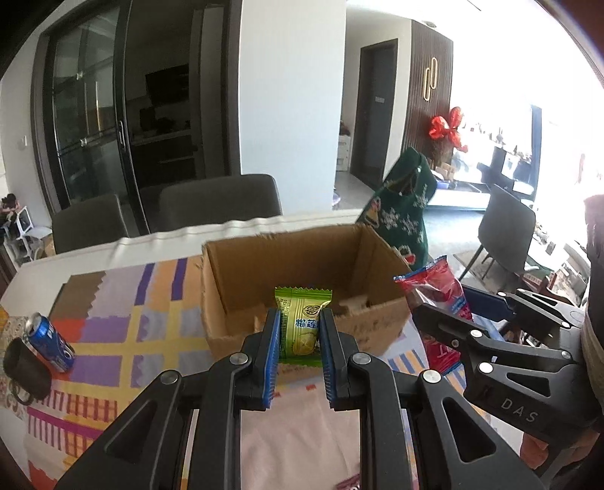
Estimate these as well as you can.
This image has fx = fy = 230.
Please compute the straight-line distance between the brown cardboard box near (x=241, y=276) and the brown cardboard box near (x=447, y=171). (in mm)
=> 2748 millimeters
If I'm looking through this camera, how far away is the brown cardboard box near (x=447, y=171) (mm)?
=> 2148 millimeters
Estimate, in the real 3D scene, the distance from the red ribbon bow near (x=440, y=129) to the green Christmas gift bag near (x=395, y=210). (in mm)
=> 2451 millimeters
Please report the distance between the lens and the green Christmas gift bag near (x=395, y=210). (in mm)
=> 376 millimeters
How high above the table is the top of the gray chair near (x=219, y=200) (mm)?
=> 97 millimeters
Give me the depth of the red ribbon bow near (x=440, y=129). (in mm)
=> 1915 millimeters
